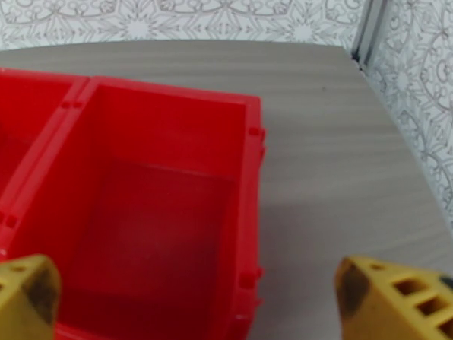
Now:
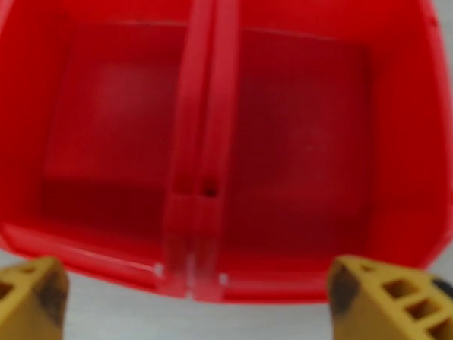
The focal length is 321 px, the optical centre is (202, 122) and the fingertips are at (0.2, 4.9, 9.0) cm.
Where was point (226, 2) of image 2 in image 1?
[69, 118]
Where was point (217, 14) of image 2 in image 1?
[60, 125]
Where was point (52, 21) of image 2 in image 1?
out of view
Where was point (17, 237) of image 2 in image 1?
out of view
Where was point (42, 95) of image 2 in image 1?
out of view
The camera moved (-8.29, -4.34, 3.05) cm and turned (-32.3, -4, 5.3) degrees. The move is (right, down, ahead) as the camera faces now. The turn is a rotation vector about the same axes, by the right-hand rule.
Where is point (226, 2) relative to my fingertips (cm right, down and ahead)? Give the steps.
In image 1: (69, 118)
Lens distortion: too large to triangulate
Depth ≈ 12.8 cm
Right of the camera ≈ 1.0 cm
Down from the camera ≈ -5.0 cm
From the fingertips = (right, down, depth) - fingertips = (1.0, -5.0, 12.8) - (0.2, 4.9, 9.0) = (0.8, -9.9, 3.8) cm
Would closing now pinch that exact spot? no
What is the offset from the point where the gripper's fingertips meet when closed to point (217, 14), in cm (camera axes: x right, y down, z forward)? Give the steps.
In image 1: (60, 125)
Lens distortion: too large to triangulate
Depth ≈ 12.7 cm
Right of the camera = (x - centre x) × depth / focal length = (217 - 202) × 12.7 / 321 = 0.6 cm
Down from the camera = (y - centre y) × depth / focal length = (14 - 122) × 12.7 / 321 = -4.3 cm
From the fingertips = (right, down, depth) - fingertips = (0.6, -4.3, 12.7) - (0.2, 4.9, 9.0) = (0.4, -9.2, 3.7) cm
Would closing now pinch that exact spot? no
